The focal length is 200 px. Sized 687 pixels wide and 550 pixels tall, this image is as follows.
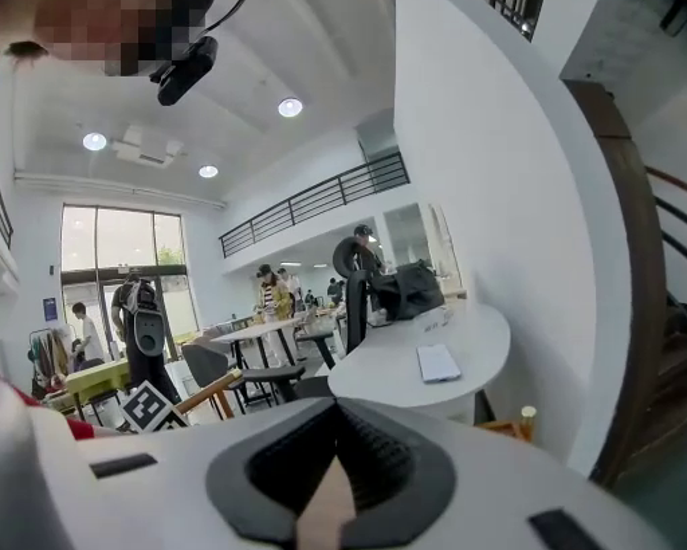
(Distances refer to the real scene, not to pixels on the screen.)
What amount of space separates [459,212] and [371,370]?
1.09m

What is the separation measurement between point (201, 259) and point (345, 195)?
406.3 cm

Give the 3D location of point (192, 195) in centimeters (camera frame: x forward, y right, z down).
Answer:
(461.6, -402.7, -225.7)

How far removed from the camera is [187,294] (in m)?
4.40

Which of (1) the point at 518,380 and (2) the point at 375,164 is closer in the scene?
(1) the point at 518,380

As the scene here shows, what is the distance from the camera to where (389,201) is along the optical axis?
12.576ft

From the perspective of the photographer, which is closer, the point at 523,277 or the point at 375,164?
the point at 523,277

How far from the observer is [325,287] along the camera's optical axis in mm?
5691

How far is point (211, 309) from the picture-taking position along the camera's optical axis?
15.539 feet

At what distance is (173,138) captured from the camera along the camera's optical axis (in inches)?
128.52

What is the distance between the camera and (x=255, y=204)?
5.05 metres

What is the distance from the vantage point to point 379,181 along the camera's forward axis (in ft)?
13.29

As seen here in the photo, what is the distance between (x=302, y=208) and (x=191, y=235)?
3130 millimetres

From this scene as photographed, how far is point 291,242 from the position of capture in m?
4.65

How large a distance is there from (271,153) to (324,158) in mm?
1478

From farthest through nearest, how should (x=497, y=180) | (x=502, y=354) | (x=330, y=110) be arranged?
1. (x=330, y=110)
2. (x=497, y=180)
3. (x=502, y=354)

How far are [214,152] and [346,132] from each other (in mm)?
3310

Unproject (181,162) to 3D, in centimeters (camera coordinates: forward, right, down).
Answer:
(412.7, -410.4, -301.3)

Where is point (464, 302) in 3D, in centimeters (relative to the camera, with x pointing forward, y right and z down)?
(92.5, 60.6, 12.6)

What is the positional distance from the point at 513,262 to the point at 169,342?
5.73 m

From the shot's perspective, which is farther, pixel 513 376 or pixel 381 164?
pixel 381 164

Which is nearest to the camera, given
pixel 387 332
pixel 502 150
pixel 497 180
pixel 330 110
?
pixel 502 150

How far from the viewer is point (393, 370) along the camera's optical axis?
0.40 meters
